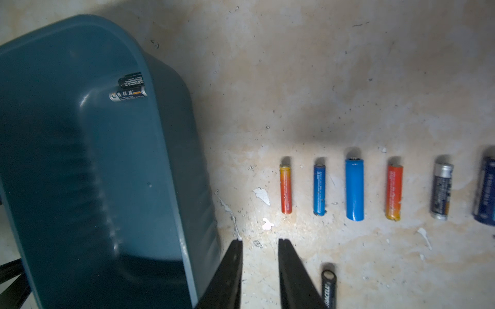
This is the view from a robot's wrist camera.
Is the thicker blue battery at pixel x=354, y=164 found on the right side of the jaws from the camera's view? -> Yes.
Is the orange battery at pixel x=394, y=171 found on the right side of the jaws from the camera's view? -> Yes.
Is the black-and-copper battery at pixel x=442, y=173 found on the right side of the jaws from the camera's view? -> Yes.
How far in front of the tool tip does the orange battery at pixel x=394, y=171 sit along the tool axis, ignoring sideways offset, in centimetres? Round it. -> About 6 cm.
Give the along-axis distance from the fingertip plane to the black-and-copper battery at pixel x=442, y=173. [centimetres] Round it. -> About 5 cm.
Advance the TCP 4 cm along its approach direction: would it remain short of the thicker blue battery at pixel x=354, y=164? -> Yes.
